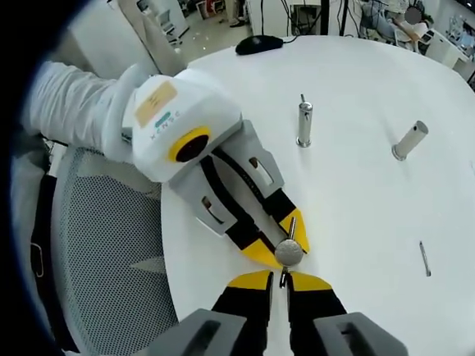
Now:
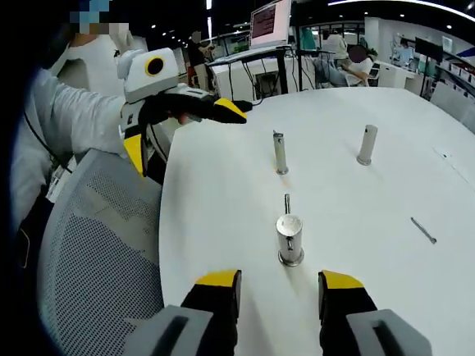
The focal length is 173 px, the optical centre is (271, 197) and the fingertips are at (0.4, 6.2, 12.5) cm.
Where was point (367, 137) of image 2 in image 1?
[412, 134]
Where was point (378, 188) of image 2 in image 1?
[401, 196]
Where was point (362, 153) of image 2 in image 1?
[399, 146]
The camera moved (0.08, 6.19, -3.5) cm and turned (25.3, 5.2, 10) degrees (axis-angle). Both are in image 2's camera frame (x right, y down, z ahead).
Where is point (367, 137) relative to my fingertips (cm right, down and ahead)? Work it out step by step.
Same point in image 1: (412, 134)
Lens distortion: too large to triangulate
Depth by eye ≈ 21.6 cm
Right of the camera ≈ 14.0 cm
Down from the camera ≈ -8.8 cm
From the fingertips = (right, down, depth) − fingertips = (14.0, -8.8, 21.6) − (0.4, 6.2, 12.5) = (13.6, -15.0, 9.1) cm
Would closing now pinch that exact spot? no
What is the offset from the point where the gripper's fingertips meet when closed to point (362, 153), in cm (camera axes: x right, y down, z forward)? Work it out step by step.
Same point in image 1: (399, 146)
Lens distortion: too large to triangulate
Depth by eye ≈ 24.2 cm
Right of the camera ≈ 14.3 cm
Down from the camera ≈ -6.9 cm
From the fingertips = (right, down, depth) − fingertips = (14.3, -6.9, 24.2) − (0.4, 6.2, 12.5) = (13.9, -13.1, 11.7) cm
Would closing now pinch that exact spot? no
